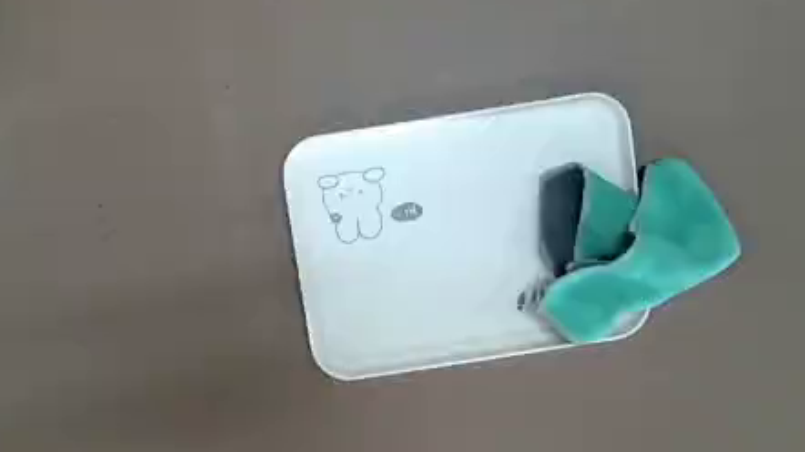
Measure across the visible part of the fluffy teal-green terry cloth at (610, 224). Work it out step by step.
Actual size ≈ 12.4 cm
Endpoints: (584, 178), (657, 305)
Apparent size = √((657 - 584)² + (305 - 178)²) = 146 px
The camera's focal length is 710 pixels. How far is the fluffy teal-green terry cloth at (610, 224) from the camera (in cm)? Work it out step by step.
Depth = focal length · actual size / apparent size = 710 · 12.4 / 146 = 60.3 cm
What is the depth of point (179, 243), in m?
0.638
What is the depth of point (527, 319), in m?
0.638
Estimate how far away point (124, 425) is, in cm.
65.3
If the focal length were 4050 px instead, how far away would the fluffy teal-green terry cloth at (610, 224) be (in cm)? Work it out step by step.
Depth = focal length · actual size / apparent size = 4050 · 12.4 / 146 = 344.0 cm
